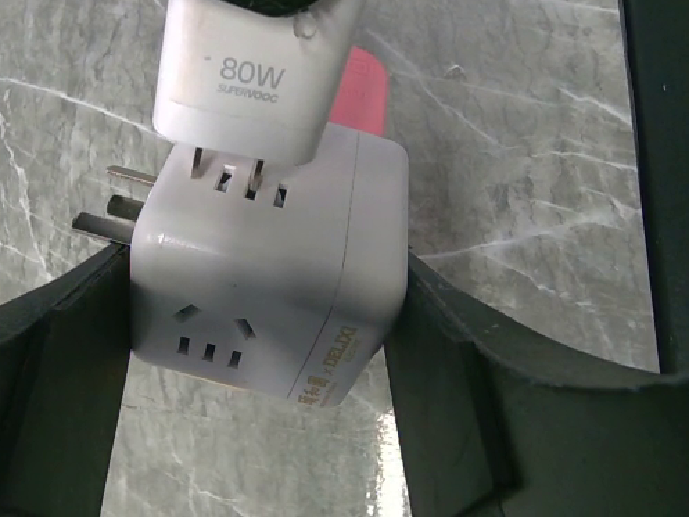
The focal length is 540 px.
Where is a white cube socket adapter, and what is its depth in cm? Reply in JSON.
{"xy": [269, 284], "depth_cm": 10.8}
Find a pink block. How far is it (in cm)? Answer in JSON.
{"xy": [359, 107], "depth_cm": 17.0}
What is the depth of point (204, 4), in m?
0.082
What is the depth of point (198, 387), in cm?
27.5
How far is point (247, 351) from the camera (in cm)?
12.3
